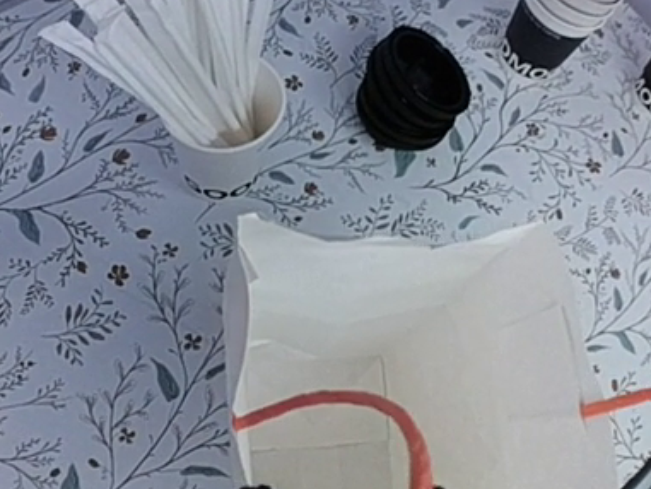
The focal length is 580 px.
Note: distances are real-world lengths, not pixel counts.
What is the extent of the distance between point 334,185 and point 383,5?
0.228 metres

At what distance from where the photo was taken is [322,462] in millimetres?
406

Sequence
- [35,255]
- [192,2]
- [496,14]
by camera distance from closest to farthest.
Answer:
[192,2]
[35,255]
[496,14]

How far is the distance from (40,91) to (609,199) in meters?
0.561

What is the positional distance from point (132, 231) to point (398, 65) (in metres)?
0.250

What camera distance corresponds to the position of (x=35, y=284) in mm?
422

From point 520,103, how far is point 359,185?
0.205 m

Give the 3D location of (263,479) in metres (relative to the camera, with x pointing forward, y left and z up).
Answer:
(0.395, 0.045, -0.169)

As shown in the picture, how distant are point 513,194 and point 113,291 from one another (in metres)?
0.360

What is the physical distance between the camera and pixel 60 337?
0.411 meters

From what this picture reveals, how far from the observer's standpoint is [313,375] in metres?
0.411

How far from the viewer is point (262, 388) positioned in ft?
1.333

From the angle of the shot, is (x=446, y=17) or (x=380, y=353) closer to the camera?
(x=380, y=353)

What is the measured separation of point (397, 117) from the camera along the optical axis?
0.463m

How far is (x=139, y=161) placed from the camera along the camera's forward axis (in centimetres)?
47.3

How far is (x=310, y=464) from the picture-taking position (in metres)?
0.405

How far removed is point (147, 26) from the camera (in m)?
0.302

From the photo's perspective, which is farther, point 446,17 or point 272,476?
point 446,17

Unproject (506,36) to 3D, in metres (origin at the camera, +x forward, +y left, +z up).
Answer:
(0.549, -0.185, 0.211)

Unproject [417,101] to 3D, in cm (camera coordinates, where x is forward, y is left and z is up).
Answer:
(44.3, -7.2, 11.1)

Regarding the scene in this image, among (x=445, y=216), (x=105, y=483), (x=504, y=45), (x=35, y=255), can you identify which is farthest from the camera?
(x=504, y=45)

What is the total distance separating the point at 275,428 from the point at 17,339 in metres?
0.209

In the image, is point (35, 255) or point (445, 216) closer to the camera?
point (35, 255)
